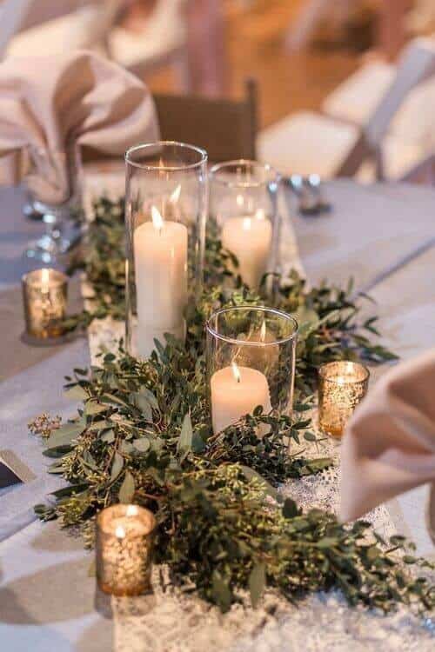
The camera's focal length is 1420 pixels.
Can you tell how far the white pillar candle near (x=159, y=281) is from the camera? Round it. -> About 1.6m
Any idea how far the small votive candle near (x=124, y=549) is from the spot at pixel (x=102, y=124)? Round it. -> About 0.8m
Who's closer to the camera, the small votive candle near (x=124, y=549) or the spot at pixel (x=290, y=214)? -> The small votive candle near (x=124, y=549)
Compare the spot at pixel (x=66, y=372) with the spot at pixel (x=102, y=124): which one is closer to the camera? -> The spot at pixel (x=66, y=372)
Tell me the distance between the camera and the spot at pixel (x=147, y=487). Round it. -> About 1.4m
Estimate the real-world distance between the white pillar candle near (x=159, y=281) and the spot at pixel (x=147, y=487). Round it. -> About 0.3m
